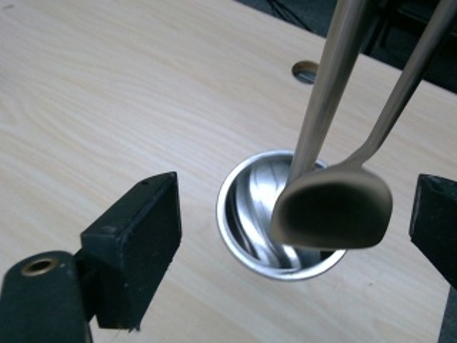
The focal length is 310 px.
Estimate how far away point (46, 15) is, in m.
0.46
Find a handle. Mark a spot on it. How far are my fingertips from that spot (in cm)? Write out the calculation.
Where the fingertips would meet: pixel (292, 195), depth ≈ 11.2 cm
Handle: pixel (349, 26), depth ≈ 13.9 cm
Forward = object depth - fingertip depth = 13.9 - 11.2 = 2.7 cm
Right of the fingertips ≈ 2.8 cm
Down from the fingertips ≈ -7.4 cm
Total distance = sqrt(forward^2 + right^2 + down^2) = sqrt(2.7^2 + 2.8^2 + (-7.4)^2) = 8.4 cm
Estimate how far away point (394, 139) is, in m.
0.40
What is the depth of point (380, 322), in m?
0.28
